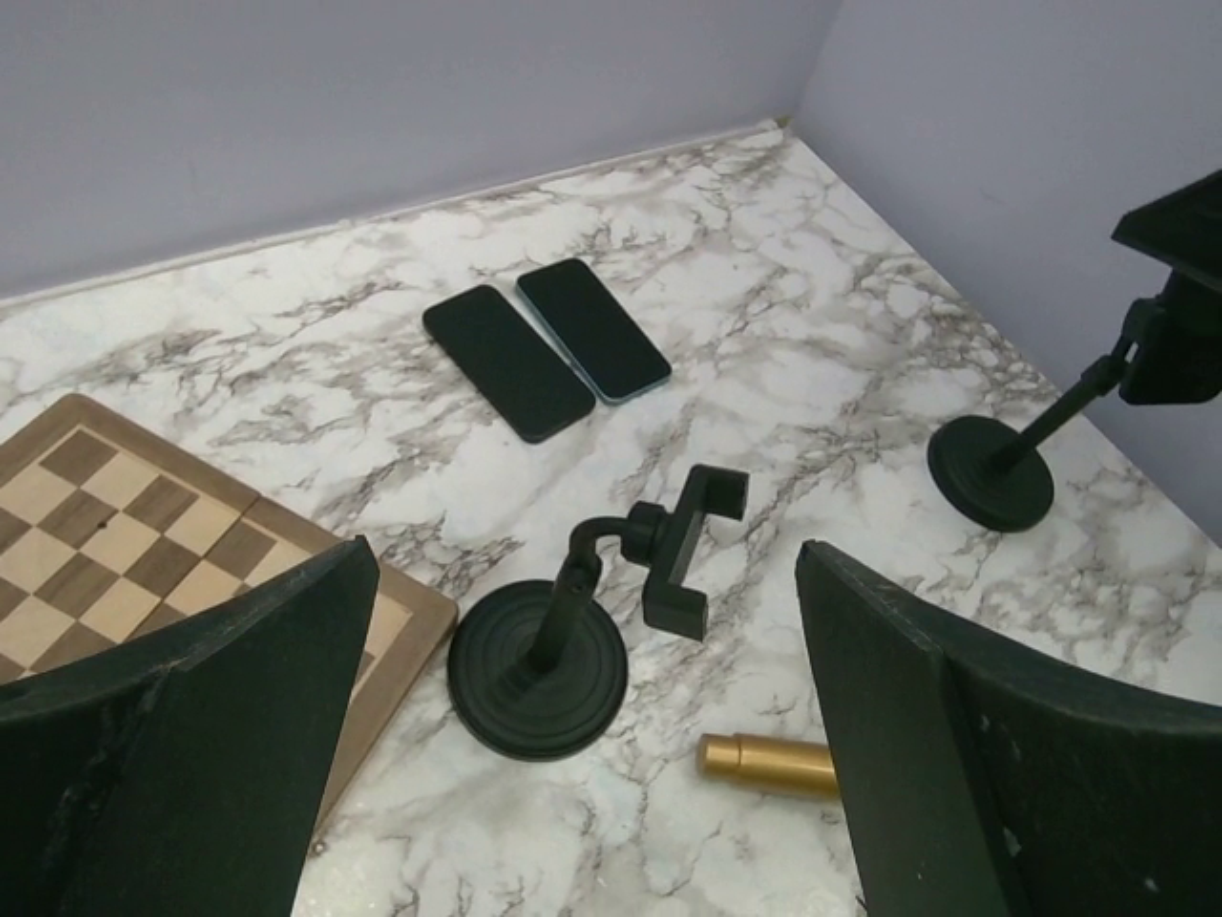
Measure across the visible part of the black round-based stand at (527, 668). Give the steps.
Physical span: about 10.8 cm
Edges: (455, 638), (619, 707)
Span in pixels = sqrt((619 - 455)^2 + (707 - 638)^2) = 178 px
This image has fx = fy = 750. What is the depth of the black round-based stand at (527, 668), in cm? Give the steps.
Depth = focal length * physical span / span in pixels = 750 * 10.8 / 178 = 45.5 cm
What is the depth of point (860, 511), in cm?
59.6
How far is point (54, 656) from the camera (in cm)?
39.0
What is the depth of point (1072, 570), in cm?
61.3
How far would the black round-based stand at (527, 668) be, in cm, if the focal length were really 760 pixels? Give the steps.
Depth = focal length * physical span / span in pixels = 760 * 10.8 / 178 = 46.1 cm
